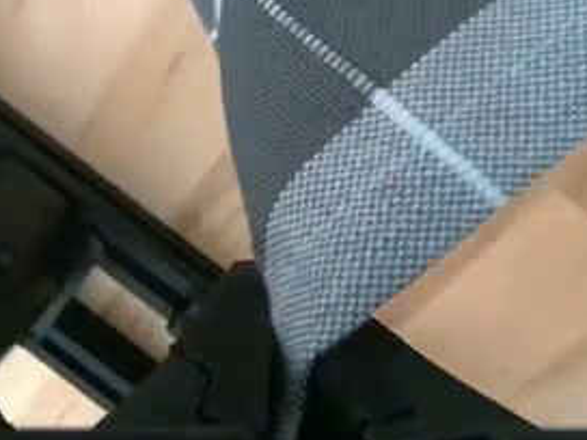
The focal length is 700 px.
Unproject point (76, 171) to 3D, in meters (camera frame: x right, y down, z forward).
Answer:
(-0.080, -0.018, 0.248)

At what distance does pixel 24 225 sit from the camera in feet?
0.675

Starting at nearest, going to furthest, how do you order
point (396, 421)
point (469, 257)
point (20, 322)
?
1. point (396, 421)
2. point (20, 322)
3. point (469, 257)

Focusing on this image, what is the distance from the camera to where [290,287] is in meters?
0.083

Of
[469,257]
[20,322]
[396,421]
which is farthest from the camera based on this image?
[469,257]

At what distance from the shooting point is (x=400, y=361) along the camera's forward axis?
0.239 feet

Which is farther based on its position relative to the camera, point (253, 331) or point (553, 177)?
point (553, 177)

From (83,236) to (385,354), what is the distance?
0.195m

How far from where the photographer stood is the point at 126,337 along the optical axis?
30.1cm

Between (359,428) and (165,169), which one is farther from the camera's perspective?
(165,169)

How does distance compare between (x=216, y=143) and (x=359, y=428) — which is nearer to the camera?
(x=359, y=428)

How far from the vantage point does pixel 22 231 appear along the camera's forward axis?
0.205 m

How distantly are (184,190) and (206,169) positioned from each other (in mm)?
13

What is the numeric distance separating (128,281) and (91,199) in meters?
0.041

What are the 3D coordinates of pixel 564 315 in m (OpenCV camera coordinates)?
(0.093, 0.033, 0.264)

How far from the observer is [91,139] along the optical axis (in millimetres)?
258

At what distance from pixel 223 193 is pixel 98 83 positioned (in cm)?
6.2

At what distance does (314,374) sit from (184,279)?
0.651 ft

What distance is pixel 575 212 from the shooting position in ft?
0.812

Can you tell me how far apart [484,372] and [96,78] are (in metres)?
0.181

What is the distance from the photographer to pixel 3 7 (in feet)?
0.784

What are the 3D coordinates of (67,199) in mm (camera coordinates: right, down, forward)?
(-78, -7, 235)

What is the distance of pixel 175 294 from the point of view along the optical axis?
27.0 centimetres
